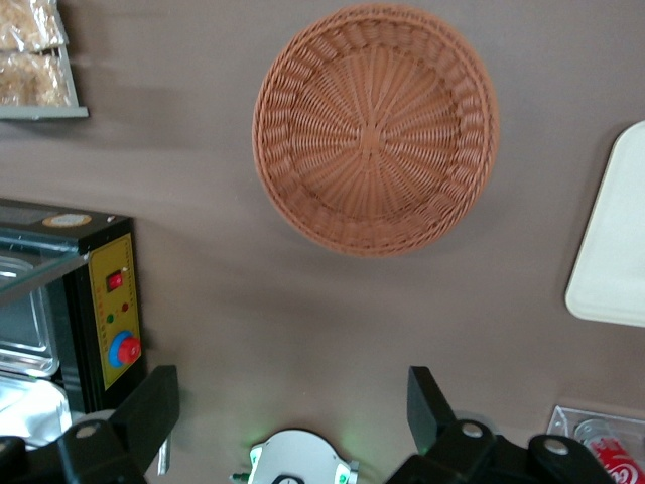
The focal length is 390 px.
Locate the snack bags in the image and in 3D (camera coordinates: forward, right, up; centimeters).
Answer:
[35, 50], at (52.1, -38.7, 26.3)

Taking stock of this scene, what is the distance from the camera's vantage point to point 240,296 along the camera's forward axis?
637 mm

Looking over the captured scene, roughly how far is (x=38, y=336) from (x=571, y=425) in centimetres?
84.0

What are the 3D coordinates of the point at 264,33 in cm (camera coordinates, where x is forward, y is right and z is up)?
(49.9, -7.8, 27.4)

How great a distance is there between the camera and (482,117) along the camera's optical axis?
1.456 ft

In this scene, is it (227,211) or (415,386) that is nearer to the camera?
(415,386)

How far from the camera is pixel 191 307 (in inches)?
25.93

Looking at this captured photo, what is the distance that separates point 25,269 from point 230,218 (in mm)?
279

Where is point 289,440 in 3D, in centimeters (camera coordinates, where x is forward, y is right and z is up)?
(68.0, -6.2, -33.7)

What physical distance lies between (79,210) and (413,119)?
0.529 metres

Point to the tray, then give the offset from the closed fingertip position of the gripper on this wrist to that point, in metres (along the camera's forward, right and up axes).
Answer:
(614, 242), offset (0.349, 0.393, 0.059)

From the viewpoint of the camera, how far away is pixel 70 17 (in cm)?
53.2

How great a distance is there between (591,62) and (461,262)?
284 mm

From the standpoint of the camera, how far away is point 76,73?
556 millimetres

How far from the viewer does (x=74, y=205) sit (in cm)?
62.8

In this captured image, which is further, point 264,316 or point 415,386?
point 264,316

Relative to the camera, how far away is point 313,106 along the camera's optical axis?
0.507m

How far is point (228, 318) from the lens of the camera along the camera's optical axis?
2.146 ft

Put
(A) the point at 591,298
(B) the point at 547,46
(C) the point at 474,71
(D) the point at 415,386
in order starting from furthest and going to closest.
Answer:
(A) the point at 591,298, (B) the point at 547,46, (C) the point at 474,71, (D) the point at 415,386

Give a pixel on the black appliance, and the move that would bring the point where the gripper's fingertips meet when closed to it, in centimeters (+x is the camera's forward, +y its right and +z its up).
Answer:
[96, 303], offset (38.9, -31.3, -2.7)
